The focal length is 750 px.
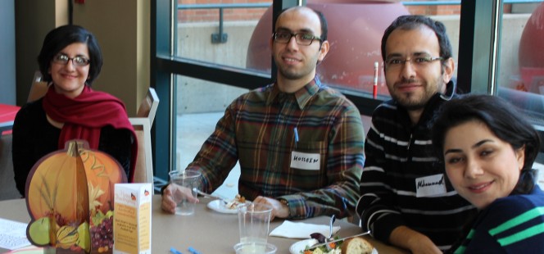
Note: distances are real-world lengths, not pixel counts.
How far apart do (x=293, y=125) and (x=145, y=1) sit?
9.44 ft

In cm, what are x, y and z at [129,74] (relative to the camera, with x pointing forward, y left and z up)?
(563, 108, 40)

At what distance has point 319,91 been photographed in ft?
9.70

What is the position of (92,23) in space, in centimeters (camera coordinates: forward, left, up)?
(606, 145, 84)

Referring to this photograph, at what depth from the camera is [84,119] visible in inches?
128

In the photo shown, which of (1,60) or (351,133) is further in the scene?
(1,60)

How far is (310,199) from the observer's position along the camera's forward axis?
2.59 m

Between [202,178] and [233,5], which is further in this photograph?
[233,5]

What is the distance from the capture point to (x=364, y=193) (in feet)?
8.21

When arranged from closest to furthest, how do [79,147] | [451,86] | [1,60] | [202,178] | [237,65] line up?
[79,147]
[451,86]
[202,178]
[237,65]
[1,60]

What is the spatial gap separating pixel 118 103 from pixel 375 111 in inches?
53.1

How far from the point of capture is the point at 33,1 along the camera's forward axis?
6.86 m

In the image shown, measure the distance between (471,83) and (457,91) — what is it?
70 millimetres

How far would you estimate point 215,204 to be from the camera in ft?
8.38

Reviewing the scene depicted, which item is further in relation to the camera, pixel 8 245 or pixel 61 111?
pixel 61 111

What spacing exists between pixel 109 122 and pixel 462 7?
160cm

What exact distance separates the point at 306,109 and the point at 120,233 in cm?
120

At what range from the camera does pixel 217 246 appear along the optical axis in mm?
2145

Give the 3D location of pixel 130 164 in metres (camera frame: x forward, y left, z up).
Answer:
(3.26, 0.62, -0.16)

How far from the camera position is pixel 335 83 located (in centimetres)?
407

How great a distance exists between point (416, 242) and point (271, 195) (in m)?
0.95

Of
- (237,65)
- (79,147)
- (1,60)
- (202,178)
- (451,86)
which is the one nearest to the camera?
(79,147)

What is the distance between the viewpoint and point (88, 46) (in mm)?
3225
